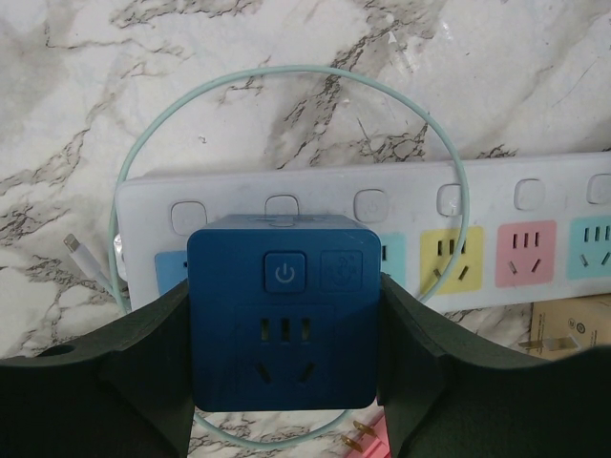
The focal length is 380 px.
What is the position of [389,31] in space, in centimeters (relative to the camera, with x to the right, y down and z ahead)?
(4.2, -10.6, 19.4)

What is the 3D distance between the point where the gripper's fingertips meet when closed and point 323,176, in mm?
55

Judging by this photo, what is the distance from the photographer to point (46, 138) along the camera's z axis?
180mm

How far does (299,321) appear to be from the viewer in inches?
4.51

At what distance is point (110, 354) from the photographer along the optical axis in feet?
0.229

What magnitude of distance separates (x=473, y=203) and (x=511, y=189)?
0.021 meters

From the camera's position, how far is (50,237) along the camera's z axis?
18.9cm

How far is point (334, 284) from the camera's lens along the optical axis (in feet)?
0.374

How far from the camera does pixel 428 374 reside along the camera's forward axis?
3.14 inches

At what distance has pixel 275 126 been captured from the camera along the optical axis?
194 millimetres

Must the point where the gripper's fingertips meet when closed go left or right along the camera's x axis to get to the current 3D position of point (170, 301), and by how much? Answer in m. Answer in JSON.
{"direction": "left", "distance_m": 0.034}

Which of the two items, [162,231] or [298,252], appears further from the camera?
[162,231]

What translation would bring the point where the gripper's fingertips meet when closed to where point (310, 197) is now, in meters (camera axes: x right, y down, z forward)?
(0.008, -0.036, 0.029)

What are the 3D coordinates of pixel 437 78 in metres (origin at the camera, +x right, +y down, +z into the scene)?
(0.070, -0.084, 0.202)

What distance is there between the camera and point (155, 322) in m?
0.094

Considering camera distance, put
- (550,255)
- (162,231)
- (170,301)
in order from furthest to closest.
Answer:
(550,255)
(162,231)
(170,301)

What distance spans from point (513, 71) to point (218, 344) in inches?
8.29

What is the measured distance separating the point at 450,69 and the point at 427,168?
0.065m

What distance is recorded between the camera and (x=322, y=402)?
0.119 meters

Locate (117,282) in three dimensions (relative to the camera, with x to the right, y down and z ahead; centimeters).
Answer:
(-10.1, 2.6, 19.7)

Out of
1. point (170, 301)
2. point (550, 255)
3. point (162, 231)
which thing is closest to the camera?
point (170, 301)

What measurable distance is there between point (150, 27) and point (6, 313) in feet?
0.535

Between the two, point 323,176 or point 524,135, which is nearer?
point 323,176

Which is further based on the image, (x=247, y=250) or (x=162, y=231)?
(x=162, y=231)

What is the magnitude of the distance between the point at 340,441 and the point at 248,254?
0.181 m

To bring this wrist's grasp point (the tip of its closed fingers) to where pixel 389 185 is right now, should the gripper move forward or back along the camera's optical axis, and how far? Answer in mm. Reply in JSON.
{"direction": "forward", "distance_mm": 29}

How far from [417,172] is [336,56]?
0.242ft
